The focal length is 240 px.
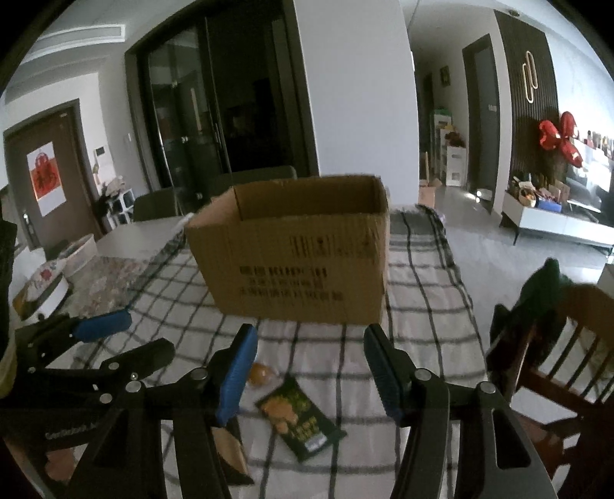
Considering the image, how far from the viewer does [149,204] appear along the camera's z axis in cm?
89.0

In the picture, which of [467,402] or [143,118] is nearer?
[467,402]

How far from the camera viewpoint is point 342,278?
0.250 m

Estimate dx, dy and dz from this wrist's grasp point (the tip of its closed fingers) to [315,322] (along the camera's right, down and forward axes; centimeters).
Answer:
(0.5, 4.0, 17.8)

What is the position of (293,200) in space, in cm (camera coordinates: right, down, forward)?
(-2.7, -10.0, 36.1)

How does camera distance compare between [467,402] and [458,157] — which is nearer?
[467,402]

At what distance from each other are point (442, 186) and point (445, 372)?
3.441 metres

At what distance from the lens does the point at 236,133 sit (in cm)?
147.0

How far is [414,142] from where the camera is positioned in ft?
3.676

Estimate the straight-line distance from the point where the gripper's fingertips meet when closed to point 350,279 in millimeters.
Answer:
129

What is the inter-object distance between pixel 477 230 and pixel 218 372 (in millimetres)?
2419

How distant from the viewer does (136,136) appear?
1.428 metres

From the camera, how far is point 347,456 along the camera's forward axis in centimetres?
16.3

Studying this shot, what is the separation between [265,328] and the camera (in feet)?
1.023

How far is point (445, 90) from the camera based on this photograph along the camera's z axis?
2.693m

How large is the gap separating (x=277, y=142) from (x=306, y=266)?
1521 millimetres

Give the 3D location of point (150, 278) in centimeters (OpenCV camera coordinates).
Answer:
(-37.7, 3.2, 46.5)

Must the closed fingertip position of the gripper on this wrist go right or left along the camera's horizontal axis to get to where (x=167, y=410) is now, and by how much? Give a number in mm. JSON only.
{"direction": "left", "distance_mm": 51}

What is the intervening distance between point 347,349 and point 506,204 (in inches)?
93.80

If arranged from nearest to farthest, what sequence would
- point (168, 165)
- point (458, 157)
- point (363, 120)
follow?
1. point (363, 120)
2. point (168, 165)
3. point (458, 157)

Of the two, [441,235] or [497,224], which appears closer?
[441,235]

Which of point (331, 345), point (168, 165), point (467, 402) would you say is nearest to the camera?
point (467, 402)

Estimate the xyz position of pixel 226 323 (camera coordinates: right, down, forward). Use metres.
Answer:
(-0.124, 0.086, 0.328)

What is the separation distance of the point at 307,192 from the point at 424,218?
30.9 cm

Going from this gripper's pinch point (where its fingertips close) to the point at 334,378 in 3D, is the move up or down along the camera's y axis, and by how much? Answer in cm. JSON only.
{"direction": "down", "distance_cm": 8.8}

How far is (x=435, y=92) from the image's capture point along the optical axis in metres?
2.919

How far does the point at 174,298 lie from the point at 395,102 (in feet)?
4.410
